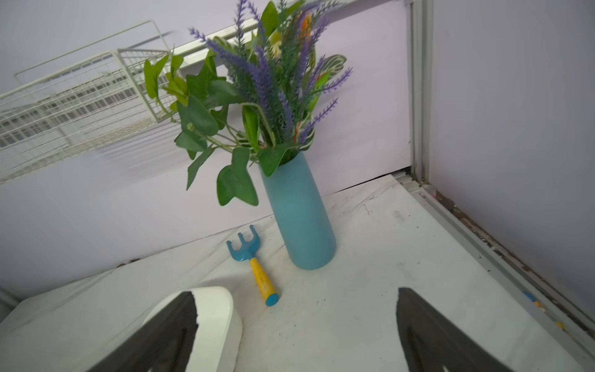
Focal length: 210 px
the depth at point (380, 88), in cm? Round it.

~45 centimeters

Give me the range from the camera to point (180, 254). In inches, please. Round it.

~22 inches

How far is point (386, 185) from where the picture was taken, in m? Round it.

~0.52 meters

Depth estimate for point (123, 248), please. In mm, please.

~572 millimeters

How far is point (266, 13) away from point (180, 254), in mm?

~550 millimeters

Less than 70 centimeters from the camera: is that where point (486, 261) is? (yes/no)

yes

